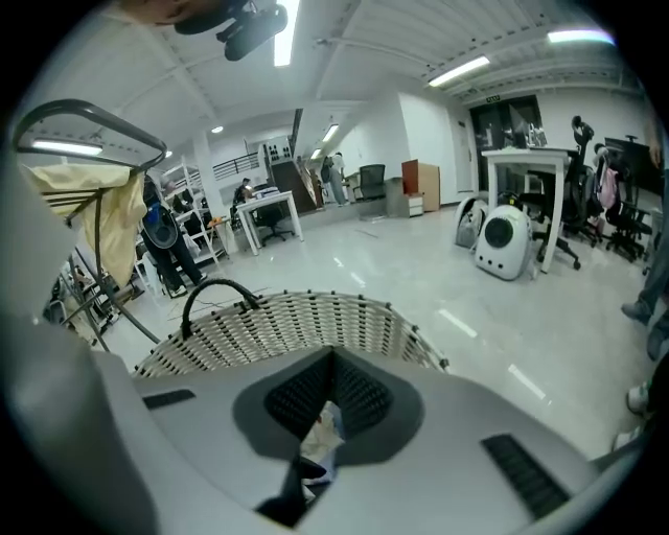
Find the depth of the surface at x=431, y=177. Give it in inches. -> Around 97 in.
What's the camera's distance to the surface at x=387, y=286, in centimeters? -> Around 90 cm.
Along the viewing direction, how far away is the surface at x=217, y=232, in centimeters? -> Around 257 cm.
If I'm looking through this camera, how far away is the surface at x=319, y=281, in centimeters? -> Around 113 cm.
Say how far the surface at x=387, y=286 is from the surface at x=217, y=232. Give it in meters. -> Around 3.21 m.
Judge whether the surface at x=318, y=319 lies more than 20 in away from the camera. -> No.
